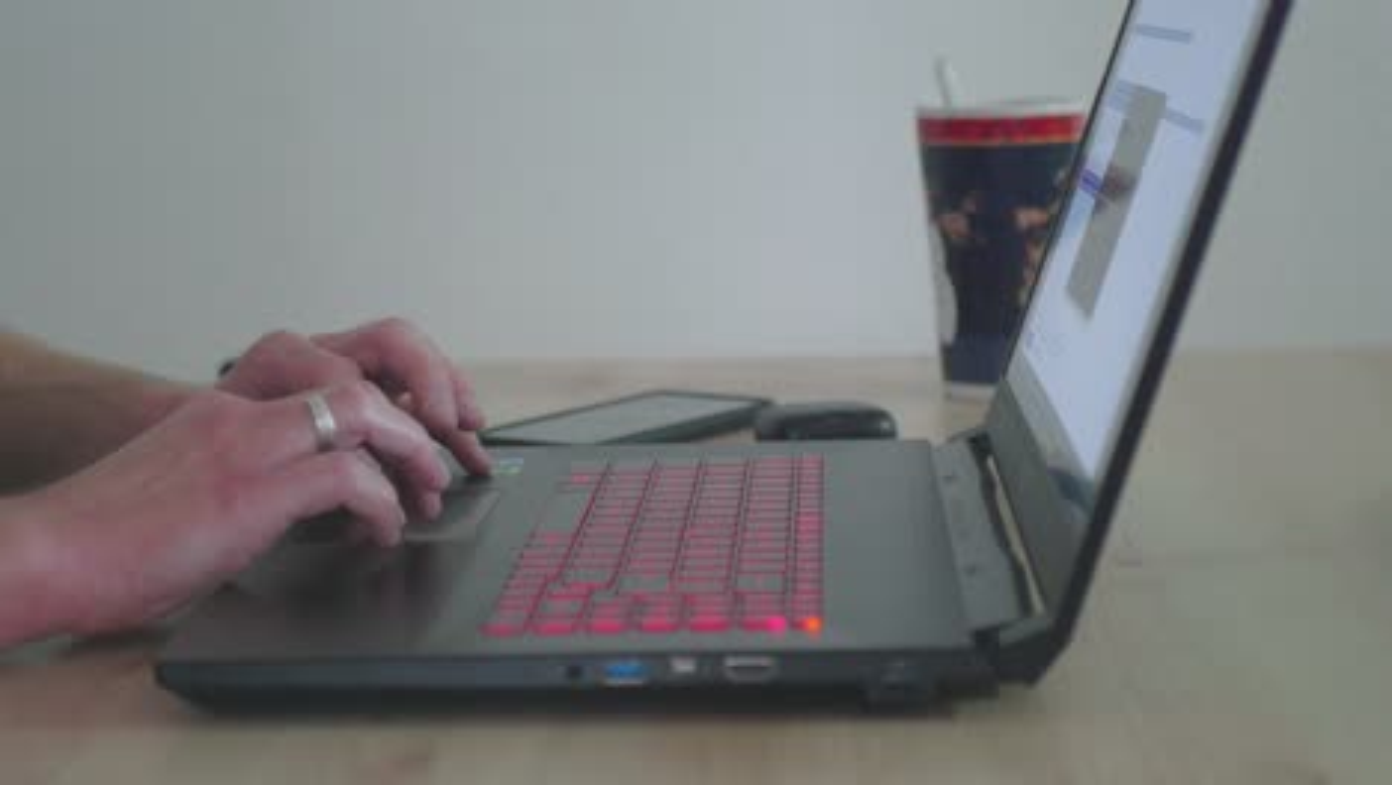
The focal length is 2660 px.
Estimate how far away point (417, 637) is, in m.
0.819
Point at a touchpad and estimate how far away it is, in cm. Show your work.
Location: (414, 530)
Opposite edges: (287, 536), (492, 509)
Size in the image = sqrt((492 - 287)^2 + (536 - 509)^2) = 207 px
Real size ≈ 7.4 cm
Depth = focal length * real size / size in the image = 2660 * 7.4 / 207 = 95.1 cm
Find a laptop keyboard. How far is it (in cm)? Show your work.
Location: (673, 551)
Opposite edges: (507, 581), (822, 527)
Size in the image = sqrt((822 - 507)^2 + (581 - 527)^2) = 320 px
Real size ≈ 10.6 cm
Depth = focal length * real size / size in the image = 2660 * 10.6 / 320 = 88.1 cm
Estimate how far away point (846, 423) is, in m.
1.072
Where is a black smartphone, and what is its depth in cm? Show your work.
Location: (635, 420)
Opposite edges: (480, 435), (768, 402)
Size in the image = sqrt((768 - 480)^2 + (435 - 402)^2) = 290 px
Real size ≈ 12.5 cm
Depth = focal length * real size / size in the image = 2660 * 12.5 / 290 = 114.7 cm
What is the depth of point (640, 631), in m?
0.811
